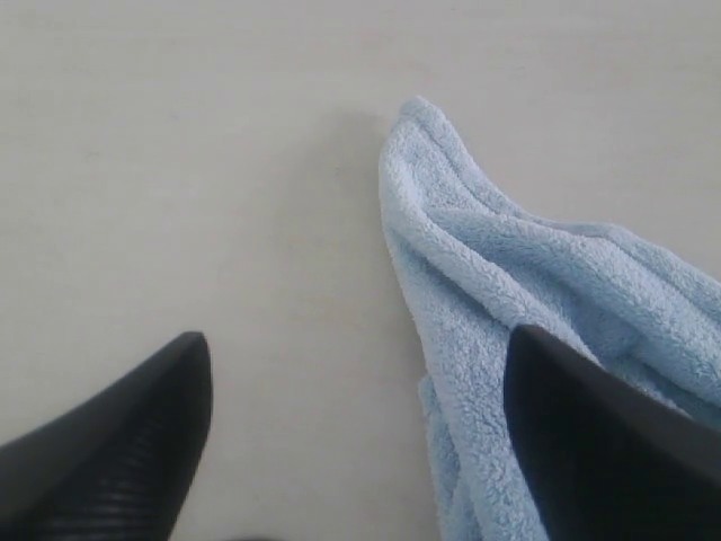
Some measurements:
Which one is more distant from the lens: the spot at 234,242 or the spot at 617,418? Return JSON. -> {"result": "spot at 234,242"}
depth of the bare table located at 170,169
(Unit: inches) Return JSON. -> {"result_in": 14.8}
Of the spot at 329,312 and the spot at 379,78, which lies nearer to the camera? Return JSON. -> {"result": "spot at 329,312"}
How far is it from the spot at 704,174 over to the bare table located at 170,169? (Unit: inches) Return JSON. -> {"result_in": 13.3}
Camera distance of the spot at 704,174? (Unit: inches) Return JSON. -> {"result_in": 13.4}
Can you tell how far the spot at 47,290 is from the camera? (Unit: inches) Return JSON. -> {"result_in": 12.9}
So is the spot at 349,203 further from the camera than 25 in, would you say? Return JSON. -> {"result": false}
